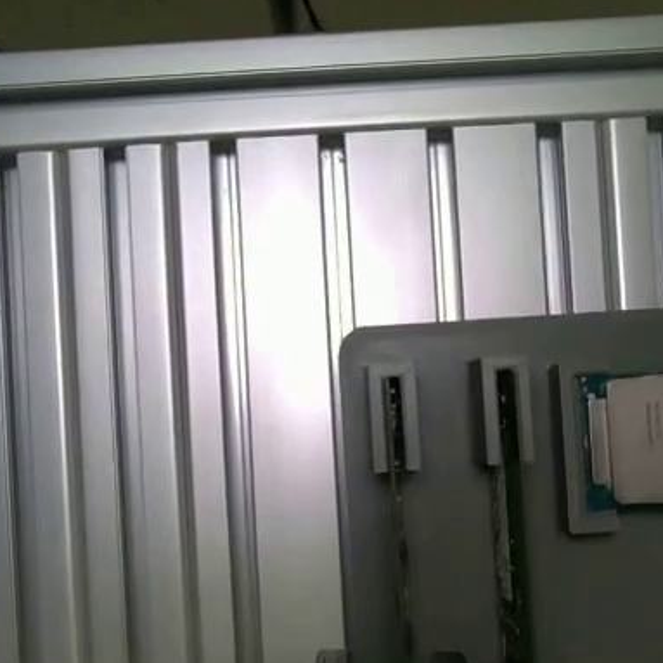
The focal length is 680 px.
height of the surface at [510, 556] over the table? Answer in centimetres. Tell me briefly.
Its height is 2.2cm.

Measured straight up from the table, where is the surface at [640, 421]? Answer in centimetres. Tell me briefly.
It's 2.2cm up.

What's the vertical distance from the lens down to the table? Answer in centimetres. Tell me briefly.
The camera is at 24.7cm.

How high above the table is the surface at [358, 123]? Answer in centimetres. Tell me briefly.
It's 0.0cm up.

